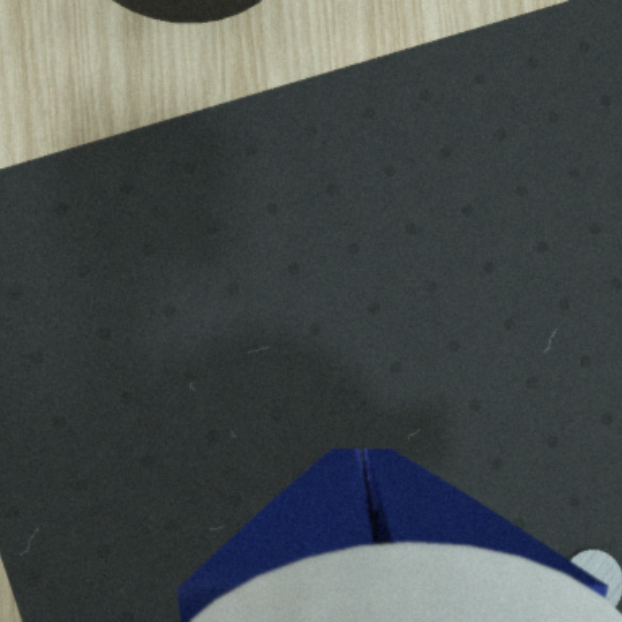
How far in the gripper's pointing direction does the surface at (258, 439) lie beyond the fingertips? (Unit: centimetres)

I'd say 4 centimetres.

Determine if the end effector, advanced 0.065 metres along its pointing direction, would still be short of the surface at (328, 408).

no

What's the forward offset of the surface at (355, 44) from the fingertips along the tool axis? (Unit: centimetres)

Approximately 10 centimetres.

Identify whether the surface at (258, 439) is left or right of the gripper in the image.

Left for the surface at (258, 439).

